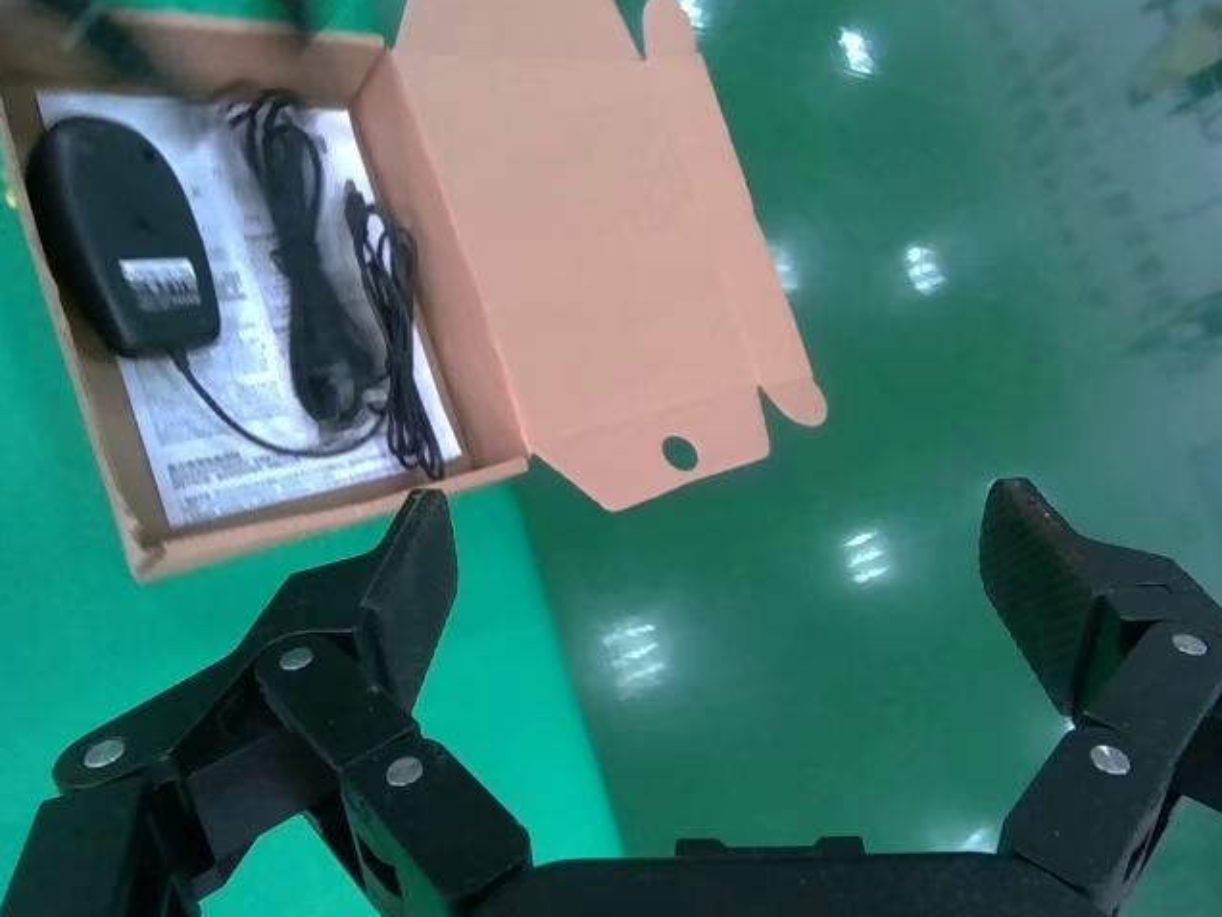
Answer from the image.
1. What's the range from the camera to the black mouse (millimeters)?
368
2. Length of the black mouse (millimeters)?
112
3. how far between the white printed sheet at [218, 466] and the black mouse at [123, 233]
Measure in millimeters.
110
